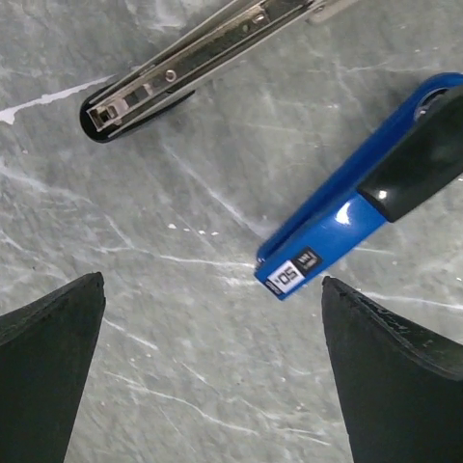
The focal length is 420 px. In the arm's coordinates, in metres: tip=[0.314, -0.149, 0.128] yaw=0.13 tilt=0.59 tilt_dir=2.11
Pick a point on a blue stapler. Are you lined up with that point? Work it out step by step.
Blue stapler: pixel (444, 129)
Spot straight below the gripper: (269, 199)
Gap right in the image ≈ 0.079 m
Gap up in the image ≈ 0.051 m
Image right, in the arm's axes = (cos(yaw), sin(yaw)) = (cos(0.13), sin(0.13)) = (0.992, 0.130)
Image up, in the arm's axes = (-sin(yaw), cos(yaw)) = (-0.130, 0.992)
Move = gap right * image right + gap up * image up = 0.079 * (0.992, 0.130) + 0.051 * (-0.130, 0.992) = (0.072, 0.061) m
Target = tip + move = (0.314, -0.149) + (0.072, 0.061) = (0.386, -0.088) m
Length of the move = sqrt(0.072^2 + 0.061^2) = 0.094 m
Lined up (within 0.02 m)? 0.094 >= 0.02, so no
